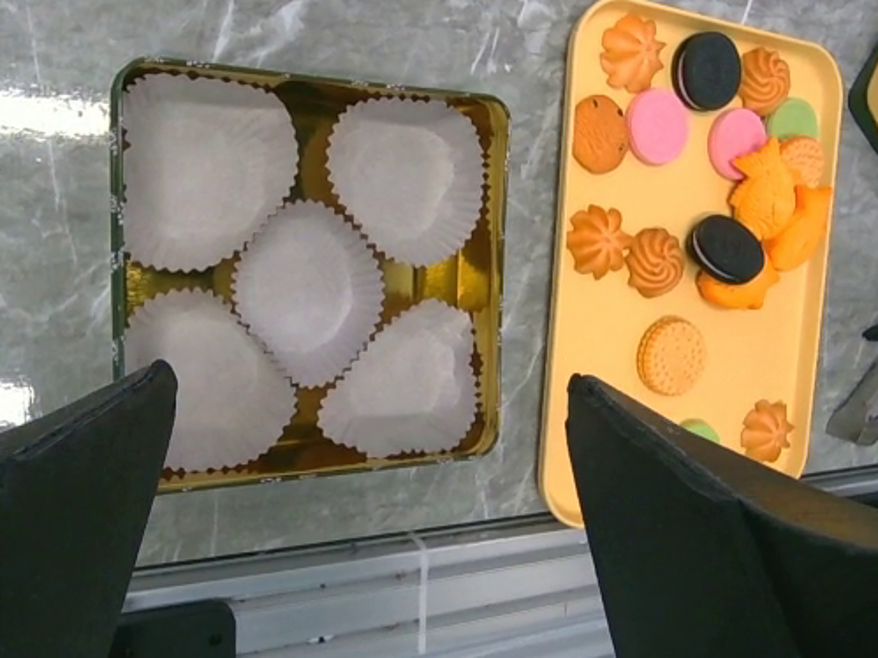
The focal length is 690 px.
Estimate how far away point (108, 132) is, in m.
0.30
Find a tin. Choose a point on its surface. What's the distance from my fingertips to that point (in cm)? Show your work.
Where the fingertips would meet: pixel (367, 385), depth: about 14.9 cm
Tin: pixel (490, 315), depth: about 33.2 cm
Ahead = object depth - fingertip depth = 33.2 - 14.9 = 18.3 cm
Right of the fingertips: about 5.2 cm
Down from the fingertips: about -1.2 cm
Total distance = sqrt(ahead^2 + right^2 + down^2) = sqrt(18.3^2 + 5.2^2 + (-1.2)^2) = 19.1 cm
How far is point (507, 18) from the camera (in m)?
0.37
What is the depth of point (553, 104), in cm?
38.7
